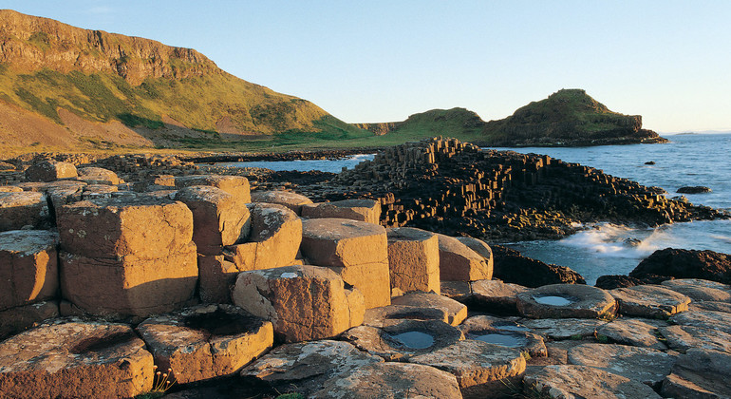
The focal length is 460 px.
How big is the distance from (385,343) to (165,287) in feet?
8.83

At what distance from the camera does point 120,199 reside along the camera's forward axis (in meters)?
6.02

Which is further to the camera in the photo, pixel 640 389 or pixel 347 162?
pixel 347 162

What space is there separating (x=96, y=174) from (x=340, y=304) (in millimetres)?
7168

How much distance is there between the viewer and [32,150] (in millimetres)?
60719

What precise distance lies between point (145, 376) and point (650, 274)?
1151cm

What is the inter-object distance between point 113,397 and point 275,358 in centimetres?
152

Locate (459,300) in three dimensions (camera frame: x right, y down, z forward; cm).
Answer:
(172, 186, 855)

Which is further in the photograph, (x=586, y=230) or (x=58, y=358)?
(x=586, y=230)

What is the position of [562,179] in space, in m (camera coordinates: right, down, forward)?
(11.96, -1.24, 28.20)

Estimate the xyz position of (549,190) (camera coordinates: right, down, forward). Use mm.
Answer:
(10432, -512, 26375)

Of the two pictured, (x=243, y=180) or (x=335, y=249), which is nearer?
(x=335, y=249)

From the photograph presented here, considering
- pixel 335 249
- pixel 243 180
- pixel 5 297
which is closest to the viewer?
pixel 5 297

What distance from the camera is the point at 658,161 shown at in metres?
65.9

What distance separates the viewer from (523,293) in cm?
816

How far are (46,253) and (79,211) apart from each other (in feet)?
2.10

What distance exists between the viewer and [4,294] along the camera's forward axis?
16.5ft

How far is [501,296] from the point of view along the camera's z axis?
8320 millimetres

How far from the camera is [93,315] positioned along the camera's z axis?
17.2 ft

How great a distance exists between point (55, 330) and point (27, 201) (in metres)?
2.20

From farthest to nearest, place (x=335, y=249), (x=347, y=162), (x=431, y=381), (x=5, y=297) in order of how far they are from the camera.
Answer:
(x=347, y=162) → (x=335, y=249) → (x=5, y=297) → (x=431, y=381)

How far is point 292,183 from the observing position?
32656 mm

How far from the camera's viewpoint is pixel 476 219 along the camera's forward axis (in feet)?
70.9
